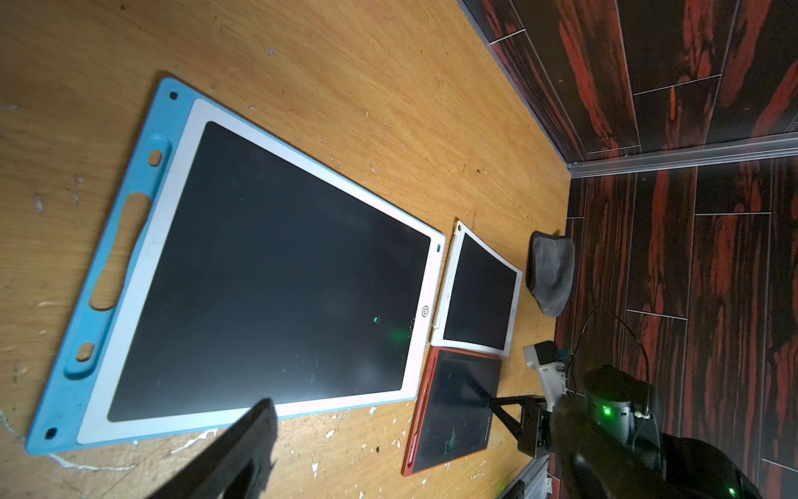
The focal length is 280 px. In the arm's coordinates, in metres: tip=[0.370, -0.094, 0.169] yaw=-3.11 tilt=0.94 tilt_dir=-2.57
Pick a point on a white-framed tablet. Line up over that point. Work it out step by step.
White-framed tablet: pixel (480, 286)
Where the gripper would land: (240, 323)
Error right in the picture ≈ 0.342 m
Error up in the picture ≈ -0.015 m (as if seen from straight overhead; perspective puts the point's pixel above the landing spot)
Picture right, in the arm's axes = (cos(yaw), sin(yaw)) = (cos(-3.11), sin(-3.11)) = (-1.000, -0.032)
Picture up, in the arm's axes = (-sin(yaw), cos(yaw)) = (0.032, -1.000)
Move = error right × picture right + error up × picture up = 0.342 × (-1.000, -0.032) + (-0.015) × (0.032, -1.000) = (-0.342, 0.004) m
Target = tip + move = (0.370, -0.094) + (-0.342, 0.004) = (0.028, -0.090) m
Distance to move = √((-0.342)² + 0.004²) = 0.342 m
Lined up to begin with (within 0.02 m)? 0.342 ≥ 0.02, so no
